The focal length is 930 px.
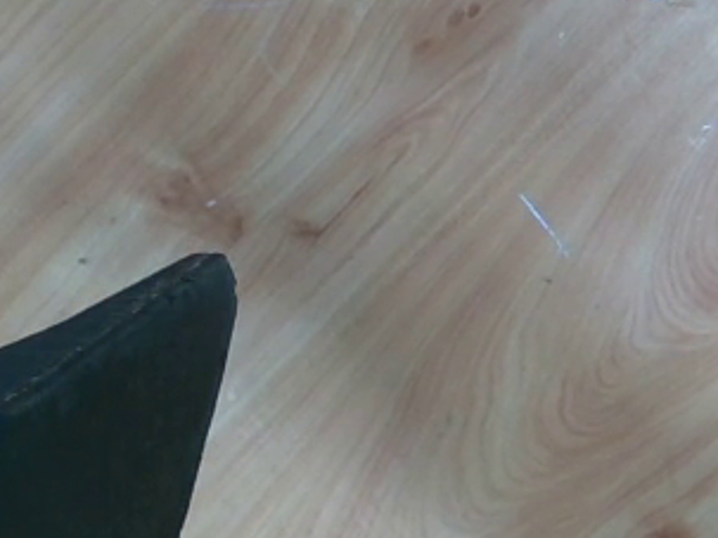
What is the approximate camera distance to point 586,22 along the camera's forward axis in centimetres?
24.4

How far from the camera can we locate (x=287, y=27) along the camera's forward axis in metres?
0.250

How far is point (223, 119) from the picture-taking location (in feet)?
0.841

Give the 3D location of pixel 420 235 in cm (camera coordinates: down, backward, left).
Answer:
(-1.0, -26.0, -1.8)

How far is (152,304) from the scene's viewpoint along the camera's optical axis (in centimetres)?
12.8

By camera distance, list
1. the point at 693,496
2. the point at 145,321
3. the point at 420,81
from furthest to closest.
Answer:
the point at 693,496 > the point at 420,81 > the point at 145,321

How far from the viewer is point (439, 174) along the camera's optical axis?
0.256 meters

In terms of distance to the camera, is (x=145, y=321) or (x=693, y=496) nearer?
(x=145, y=321)

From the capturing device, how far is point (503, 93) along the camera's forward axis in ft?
0.820

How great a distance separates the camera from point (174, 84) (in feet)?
0.837

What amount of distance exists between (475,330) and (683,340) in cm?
6.1

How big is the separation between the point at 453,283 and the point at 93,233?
0.326 feet

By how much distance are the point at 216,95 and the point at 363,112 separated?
0.040 metres

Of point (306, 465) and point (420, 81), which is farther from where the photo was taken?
point (306, 465)

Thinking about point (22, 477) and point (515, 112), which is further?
point (515, 112)

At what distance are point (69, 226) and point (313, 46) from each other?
0.083m

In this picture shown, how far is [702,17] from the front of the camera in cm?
24.2

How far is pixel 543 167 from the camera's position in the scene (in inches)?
9.99

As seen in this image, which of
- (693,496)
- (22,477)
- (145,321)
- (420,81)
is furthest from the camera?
(693,496)

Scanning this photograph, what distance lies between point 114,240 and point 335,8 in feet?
0.287

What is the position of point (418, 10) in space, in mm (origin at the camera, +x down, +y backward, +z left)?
(-70, -247, -16)

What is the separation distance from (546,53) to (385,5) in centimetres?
4.6

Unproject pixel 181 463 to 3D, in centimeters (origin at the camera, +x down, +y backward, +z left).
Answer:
(2.7, -13.7, 2.4)
